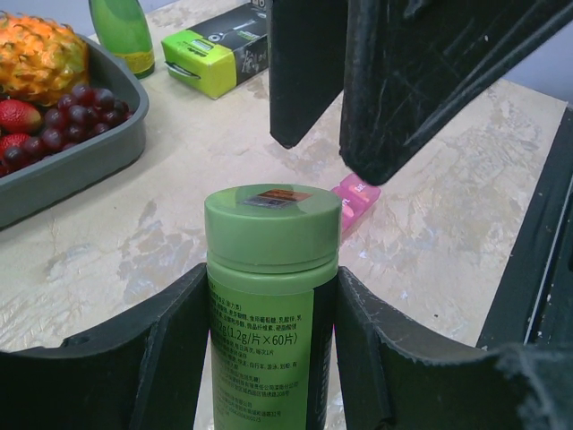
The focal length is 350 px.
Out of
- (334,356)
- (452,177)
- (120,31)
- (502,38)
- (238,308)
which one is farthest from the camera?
(120,31)

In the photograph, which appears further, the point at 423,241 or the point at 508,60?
the point at 423,241

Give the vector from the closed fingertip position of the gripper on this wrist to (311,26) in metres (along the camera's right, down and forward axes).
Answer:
(0.017, -0.111, 0.009)

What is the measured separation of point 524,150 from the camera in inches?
18.23

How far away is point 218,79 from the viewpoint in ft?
1.554

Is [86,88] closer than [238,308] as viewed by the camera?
No

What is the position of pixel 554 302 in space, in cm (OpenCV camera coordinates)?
(24.6, 7.9, 32.4)

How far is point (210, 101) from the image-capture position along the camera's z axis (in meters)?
0.486

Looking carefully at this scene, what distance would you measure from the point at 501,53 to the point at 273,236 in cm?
7.2

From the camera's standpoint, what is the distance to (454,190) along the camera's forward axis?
409 mm

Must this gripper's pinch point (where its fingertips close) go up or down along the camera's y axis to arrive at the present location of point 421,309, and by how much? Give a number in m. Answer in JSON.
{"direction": "down", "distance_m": 0.059}

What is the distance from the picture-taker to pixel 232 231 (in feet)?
0.351

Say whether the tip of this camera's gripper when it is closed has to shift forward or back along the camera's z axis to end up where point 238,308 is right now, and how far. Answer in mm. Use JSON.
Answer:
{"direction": "back", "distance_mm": 36}

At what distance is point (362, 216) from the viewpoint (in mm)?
378

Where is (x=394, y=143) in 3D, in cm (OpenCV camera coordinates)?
(2.3, -1.7, 7.9)

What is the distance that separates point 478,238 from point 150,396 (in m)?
0.369

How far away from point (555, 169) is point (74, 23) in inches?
29.30

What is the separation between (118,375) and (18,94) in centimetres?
46.7

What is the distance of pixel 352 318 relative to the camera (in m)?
0.102

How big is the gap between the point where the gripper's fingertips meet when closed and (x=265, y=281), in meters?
0.041

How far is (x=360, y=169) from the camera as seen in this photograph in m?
0.081

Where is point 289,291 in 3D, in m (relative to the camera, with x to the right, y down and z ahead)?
(-0.001, 0.023, 0.109)

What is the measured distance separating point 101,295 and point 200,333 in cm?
22.9

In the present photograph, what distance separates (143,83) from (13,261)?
0.300 m

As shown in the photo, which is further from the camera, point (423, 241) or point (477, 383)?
point (423, 241)

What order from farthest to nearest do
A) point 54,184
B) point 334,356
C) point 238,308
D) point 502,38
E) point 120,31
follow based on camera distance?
point 120,31 → point 54,184 → point 334,356 → point 238,308 → point 502,38

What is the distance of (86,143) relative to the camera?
0.331 meters
